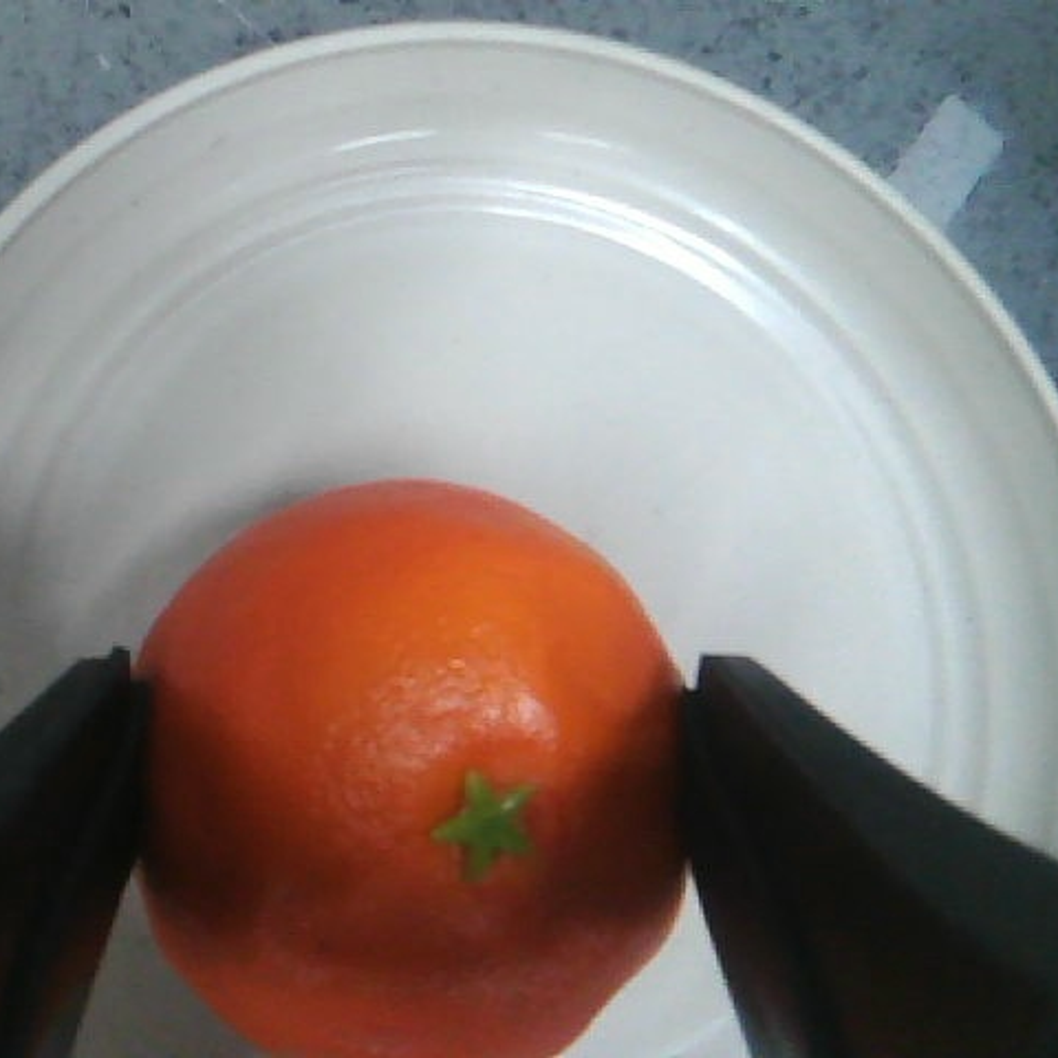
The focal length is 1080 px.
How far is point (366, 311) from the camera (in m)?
0.191
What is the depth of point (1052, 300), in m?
0.222
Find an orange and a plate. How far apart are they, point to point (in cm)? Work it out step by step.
Orange: pixel (415, 847), depth ~ 9.9 cm
Plate: pixel (536, 265), depth ~ 19.6 cm
Offset in the image plane ~ 7.6 cm
Depth offset = 19.6 - 9.9 = 9.7 cm
Distance = sqrt(offset in the image plane**2 + depth offset**2) = sqrt(7.6**2 + 9.7**2) = 12.3 cm
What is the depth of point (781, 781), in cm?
9.2
